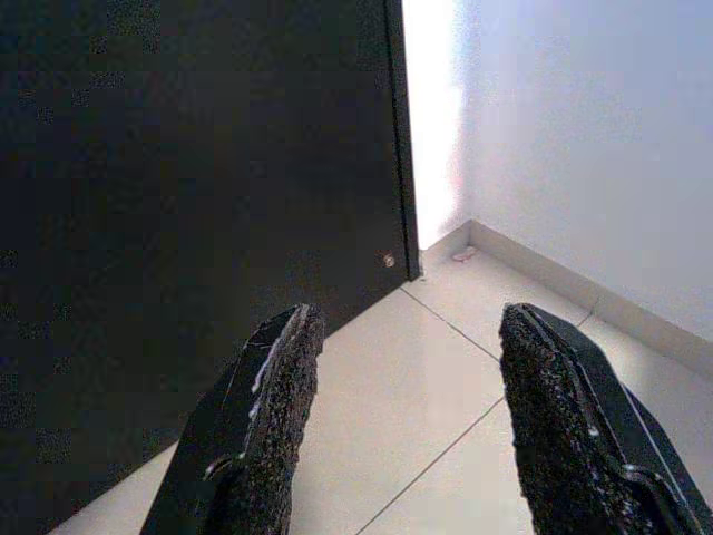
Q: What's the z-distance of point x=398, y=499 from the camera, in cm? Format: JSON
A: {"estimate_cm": 82.7}
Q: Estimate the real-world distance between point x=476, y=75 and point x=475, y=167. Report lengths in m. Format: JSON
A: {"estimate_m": 0.227}
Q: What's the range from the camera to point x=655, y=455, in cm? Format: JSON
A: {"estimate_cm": 6.5}
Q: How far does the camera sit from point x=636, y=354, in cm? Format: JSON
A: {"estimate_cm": 96.6}
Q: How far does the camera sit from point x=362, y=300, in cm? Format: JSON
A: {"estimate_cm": 113.8}
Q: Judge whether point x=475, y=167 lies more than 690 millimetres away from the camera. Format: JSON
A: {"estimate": true}
